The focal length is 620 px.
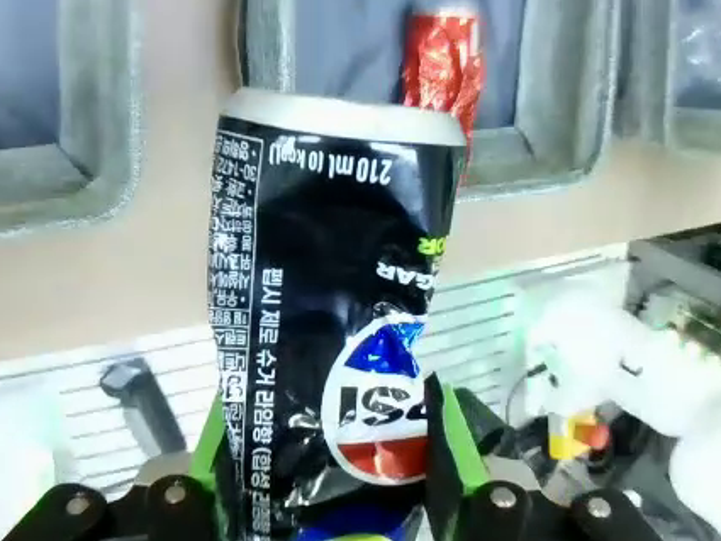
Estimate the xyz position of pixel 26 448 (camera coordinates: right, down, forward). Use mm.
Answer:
(-339, 186, 548)

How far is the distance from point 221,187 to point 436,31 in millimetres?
350

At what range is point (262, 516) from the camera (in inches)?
4.74

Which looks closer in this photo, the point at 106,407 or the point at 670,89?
the point at 670,89

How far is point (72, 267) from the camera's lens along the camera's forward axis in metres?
0.389

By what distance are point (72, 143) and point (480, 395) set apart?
0.682 metres

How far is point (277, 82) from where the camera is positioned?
0.346m

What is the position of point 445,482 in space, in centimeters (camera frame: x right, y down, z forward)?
(1.8, 4.3, 11.9)

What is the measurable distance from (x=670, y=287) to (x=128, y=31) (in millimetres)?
2492

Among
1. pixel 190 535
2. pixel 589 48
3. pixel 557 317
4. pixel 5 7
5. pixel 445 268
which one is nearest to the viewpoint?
pixel 190 535

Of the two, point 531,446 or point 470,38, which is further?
point 531,446

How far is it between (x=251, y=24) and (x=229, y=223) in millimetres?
290

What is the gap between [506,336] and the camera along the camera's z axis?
2.769 ft

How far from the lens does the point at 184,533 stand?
0.092 m

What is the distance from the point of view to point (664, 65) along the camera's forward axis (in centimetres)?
49.6

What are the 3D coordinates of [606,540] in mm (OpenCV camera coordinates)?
(43, 46, 94)

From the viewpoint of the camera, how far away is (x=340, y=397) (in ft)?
0.371

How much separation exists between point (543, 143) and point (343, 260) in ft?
1.512

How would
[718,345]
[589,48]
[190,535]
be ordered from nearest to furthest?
[190,535] < [589,48] < [718,345]

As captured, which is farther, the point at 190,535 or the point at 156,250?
the point at 156,250

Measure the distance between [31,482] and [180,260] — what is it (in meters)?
0.309

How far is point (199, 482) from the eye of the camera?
102mm

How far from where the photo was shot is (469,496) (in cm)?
10.9
